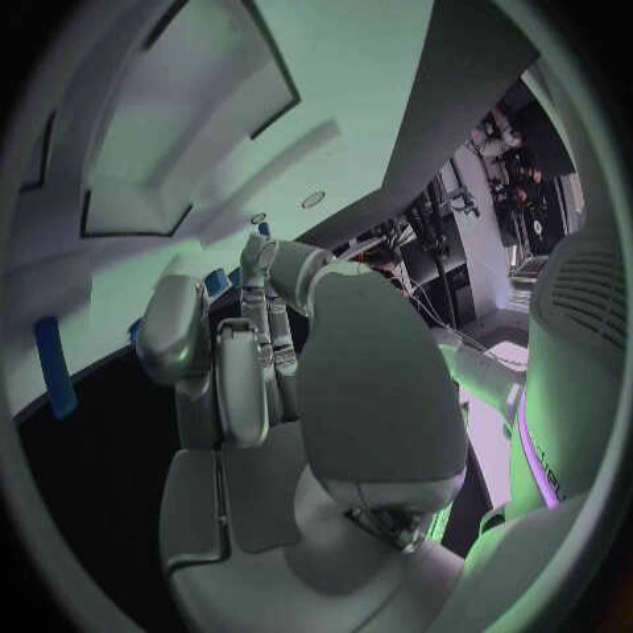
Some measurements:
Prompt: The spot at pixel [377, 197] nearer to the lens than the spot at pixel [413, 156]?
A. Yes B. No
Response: B

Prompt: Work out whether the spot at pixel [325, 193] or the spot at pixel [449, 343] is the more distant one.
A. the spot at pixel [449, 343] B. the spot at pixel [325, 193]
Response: A

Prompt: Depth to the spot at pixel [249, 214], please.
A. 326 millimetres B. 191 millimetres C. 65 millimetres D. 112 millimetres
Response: D

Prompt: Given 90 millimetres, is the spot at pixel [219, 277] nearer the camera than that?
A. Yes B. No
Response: B

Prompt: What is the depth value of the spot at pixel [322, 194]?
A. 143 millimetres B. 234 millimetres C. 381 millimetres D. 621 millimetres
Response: A

